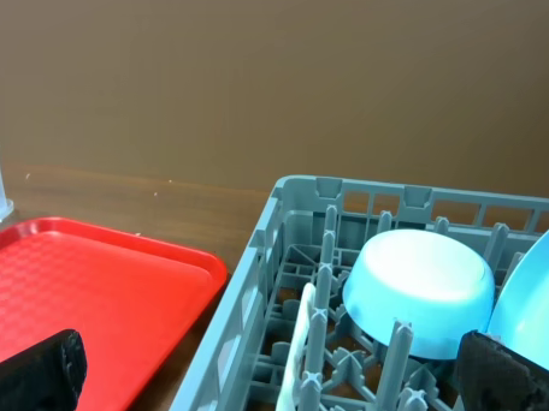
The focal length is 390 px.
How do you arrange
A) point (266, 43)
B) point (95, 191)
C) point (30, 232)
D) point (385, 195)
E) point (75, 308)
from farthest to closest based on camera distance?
point (95, 191) → point (266, 43) → point (30, 232) → point (385, 195) → point (75, 308)

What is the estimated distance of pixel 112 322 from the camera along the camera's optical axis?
1.180 ft

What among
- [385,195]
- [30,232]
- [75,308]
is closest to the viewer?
[75,308]

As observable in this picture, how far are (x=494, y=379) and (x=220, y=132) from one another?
572mm

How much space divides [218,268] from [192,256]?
39mm

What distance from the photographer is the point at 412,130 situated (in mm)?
549

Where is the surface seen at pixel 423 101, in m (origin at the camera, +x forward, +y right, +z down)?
(0.529, 0.201, -0.141)

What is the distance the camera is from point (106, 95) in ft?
2.085

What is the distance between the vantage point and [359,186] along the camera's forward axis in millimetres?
427

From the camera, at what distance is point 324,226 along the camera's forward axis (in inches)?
17.25

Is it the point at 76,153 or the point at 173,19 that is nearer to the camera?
the point at 173,19

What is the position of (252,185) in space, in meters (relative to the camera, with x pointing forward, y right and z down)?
(0.643, -0.037, -0.032)

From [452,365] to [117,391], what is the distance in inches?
9.89

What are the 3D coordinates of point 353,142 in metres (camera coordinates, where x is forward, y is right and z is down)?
(0.574, 0.115, -0.093)

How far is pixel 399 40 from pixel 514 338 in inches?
15.19

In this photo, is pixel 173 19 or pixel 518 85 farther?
pixel 173 19

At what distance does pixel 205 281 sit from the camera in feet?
1.380

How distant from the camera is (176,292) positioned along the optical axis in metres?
0.403

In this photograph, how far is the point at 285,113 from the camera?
1.903 ft

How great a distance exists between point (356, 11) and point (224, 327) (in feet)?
1.466

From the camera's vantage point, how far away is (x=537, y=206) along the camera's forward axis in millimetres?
406

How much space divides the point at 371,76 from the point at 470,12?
0.442 feet

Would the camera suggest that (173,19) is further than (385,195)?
Yes
